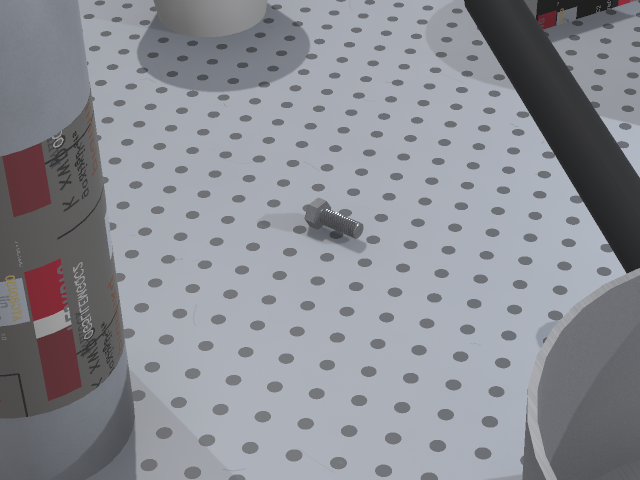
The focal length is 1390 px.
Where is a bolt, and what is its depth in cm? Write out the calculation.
Pixel: (331, 219)
Opposite edges: (307, 208), (361, 232)
Size in pixels = √((361 − 307)² + (232 − 208)²) = 59 px
Physical size ≈ 2.8 cm
Depth = focal length × physical size / size in pixels = 1390 × 2.8 / 59 = 66.0 cm
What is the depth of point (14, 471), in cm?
51.3
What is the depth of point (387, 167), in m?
0.689
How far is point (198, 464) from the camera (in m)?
0.531
